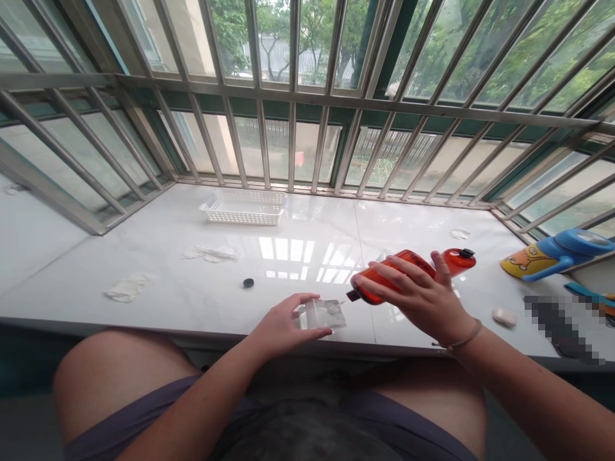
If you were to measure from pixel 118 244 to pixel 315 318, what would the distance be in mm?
631

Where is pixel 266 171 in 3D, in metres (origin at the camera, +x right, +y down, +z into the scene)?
(-0.160, -0.305, 0.769)

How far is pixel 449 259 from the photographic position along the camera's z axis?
478 mm

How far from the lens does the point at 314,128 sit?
4378mm

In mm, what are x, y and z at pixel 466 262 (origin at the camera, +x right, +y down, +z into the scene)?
(384, 102, 468)

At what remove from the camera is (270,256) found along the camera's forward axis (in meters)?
1.44

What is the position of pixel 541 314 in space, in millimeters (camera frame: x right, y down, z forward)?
(615, 291, 508)

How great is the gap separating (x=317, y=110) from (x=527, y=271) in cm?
88.3

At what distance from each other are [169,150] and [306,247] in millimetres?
955

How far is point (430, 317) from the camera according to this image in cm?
27.2

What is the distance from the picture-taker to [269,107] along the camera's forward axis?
0.60 m

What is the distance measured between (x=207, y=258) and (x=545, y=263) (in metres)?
0.91

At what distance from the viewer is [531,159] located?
71.4 cm

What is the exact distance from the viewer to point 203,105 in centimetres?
60.7

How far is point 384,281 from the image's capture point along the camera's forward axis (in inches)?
11.61

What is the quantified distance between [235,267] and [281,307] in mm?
245

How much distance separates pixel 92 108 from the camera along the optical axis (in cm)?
53.1
